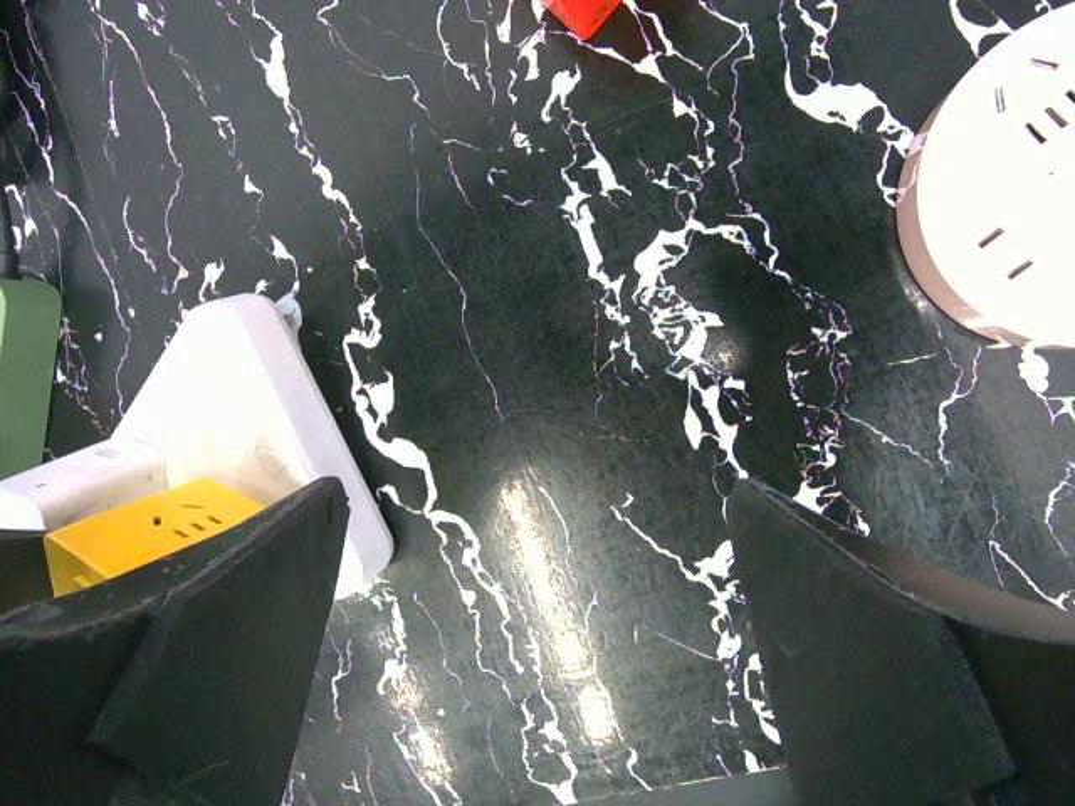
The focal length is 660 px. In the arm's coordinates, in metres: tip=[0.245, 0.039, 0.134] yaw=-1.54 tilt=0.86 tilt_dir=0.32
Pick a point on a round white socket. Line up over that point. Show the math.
Round white socket: pixel (1001, 202)
Spot straight below the gripper: (637, 440)
Offset right in the picture ≈ 0.116 m
Offset up in the picture ≈ 0.077 m
Picture right, in the arm's axes = (cos(yaw), sin(yaw)) = (cos(-1.54), sin(-1.54)) = (0.031, -1.000)
Picture up, in the arm's axes = (-sin(yaw), cos(yaw)) = (1.000, 0.031)
Move = offset right * picture right + offset up * picture up = 0.116 * (0.031, -1.000) + 0.077 * (1.000, 0.031) = (0.081, -0.114) m
Goal = tip + move = (0.245, 0.039) + (0.081, -0.114) = (0.326, -0.075) m
Length of the move = sqrt(0.081^2 + (-0.114)^2) = 0.140 m
Lined up before moving (within 0.02 m)? 0.140 >= 0.02, so no
